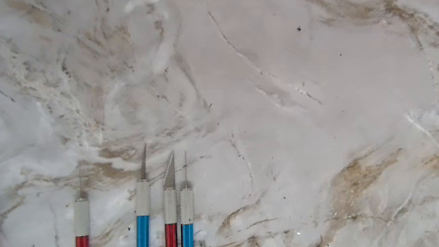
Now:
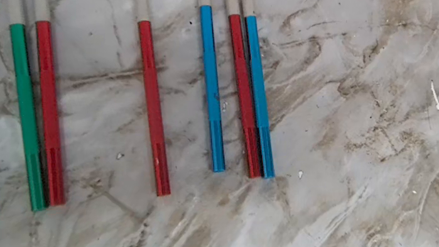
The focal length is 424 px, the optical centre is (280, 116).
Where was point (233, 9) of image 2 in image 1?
[169, 217]
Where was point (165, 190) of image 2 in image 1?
out of view
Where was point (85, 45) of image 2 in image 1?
out of view
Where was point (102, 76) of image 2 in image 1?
out of view
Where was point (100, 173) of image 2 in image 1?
out of view
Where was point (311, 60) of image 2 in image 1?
out of view
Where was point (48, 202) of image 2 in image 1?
out of view
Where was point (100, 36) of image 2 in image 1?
out of view
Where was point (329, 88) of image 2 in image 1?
out of view
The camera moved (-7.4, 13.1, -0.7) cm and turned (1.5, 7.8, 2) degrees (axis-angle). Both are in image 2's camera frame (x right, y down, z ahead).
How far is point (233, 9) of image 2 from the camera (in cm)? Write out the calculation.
In image 1: (169, 217)
Lens distortion: small, but non-square pixels can throw off triangulation
Estimated depth ≈ 26.0 cm
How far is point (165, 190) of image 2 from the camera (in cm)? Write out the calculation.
In image 1: out of view, so can't triangulate
Estimated depth ≈ 22.9 cm
